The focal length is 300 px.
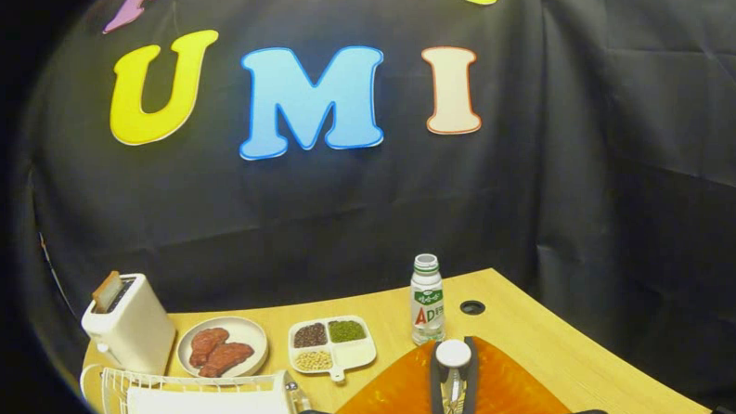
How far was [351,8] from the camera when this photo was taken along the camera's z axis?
0.663 metres

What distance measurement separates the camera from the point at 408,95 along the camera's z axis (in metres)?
0.762

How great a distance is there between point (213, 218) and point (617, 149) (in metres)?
1.032

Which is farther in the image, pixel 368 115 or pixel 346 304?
pixel 368 115

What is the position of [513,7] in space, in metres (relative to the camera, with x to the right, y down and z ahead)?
(0.421, -0.813, 0.748)

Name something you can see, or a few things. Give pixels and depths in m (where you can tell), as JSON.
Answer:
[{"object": "spoon", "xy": [453, 359]}, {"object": "toaster", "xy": [128, 324]}, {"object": "small bottle", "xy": [426, 300], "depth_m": 0.424}, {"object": "round saucer", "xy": [251, 335], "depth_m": 0.520}, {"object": "orange plate", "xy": [507, 392]}, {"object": "white dish rack", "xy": [182, 397]}]

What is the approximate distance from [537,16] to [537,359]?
115.7cm

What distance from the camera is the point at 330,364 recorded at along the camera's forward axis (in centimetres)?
43.1

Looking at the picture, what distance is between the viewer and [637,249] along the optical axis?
0.527 m

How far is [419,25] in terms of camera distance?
72.3 centimetres

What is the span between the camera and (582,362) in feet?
1.109

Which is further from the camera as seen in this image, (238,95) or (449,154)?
(449,154)

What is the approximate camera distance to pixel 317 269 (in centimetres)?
77.5

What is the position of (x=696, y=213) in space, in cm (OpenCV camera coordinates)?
(67.5, 0.4, 35.7)

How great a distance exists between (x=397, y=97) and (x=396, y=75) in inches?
2.74

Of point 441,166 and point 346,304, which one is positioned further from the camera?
point 441,166

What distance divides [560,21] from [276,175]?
1.007m

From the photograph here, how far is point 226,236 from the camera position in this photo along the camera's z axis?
69.0 centimetres
